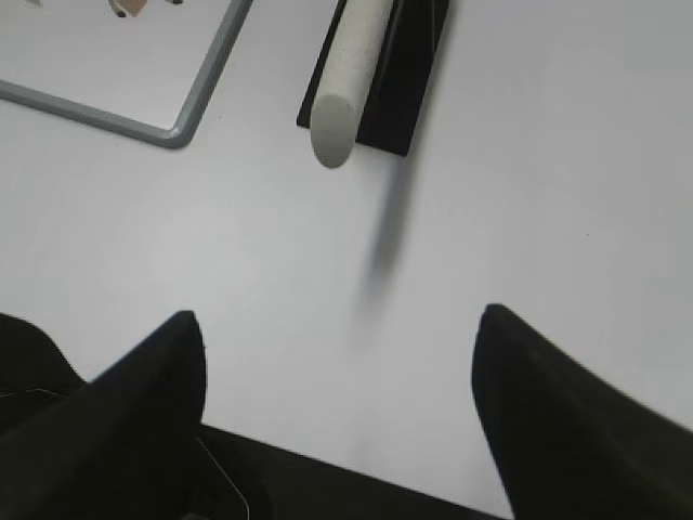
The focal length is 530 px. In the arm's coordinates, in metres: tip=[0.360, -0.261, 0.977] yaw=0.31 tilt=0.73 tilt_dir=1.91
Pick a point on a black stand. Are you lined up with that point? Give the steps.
Black stand: pixel (415, 27)
Going straight down, the gripper lands at: (347, 386)
Error right in the image ≈ 0.048 m
Error up in the image ≈ 0.224 m
Image right, in the arm's axes = (cos(yaw), sin(yaw)) = (cos(0.31), sin(0.31)) = (0.952, 0.305)
Image up, in the arm's axes = (-sin(yaw), cos(yaw)) = (-0.305, 0.952)
Move = error right × image right + error up × image up = 0.048 × (0.952, 0.305) + 0.224 × (-0.305, 0.952) = (-0.023, 0.228) m
Target = tip + move = (0.360, -0.261) + (-0.023, 0.228) = (0.337, -0.033) m
Length of the move = √((-0.023)² + 0.228²) = 0.229 m
Lined up (within 0.02 m)? 0.229 ≥ 0.02, so no
